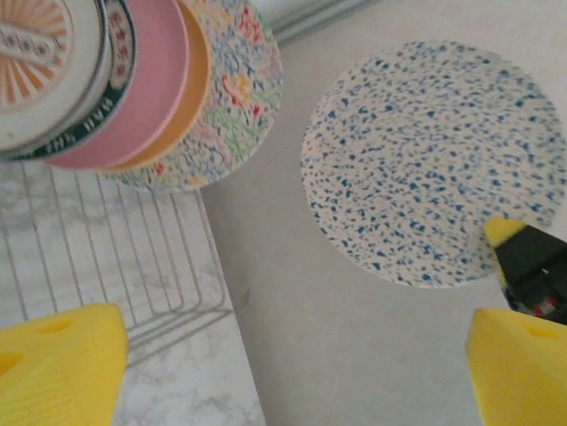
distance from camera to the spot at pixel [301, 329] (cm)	73
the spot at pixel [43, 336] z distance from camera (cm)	8
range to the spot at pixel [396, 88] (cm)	46
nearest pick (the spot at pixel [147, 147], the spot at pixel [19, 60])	spot at pixel [19, 60]
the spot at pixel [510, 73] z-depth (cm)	42
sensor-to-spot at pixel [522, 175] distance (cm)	41
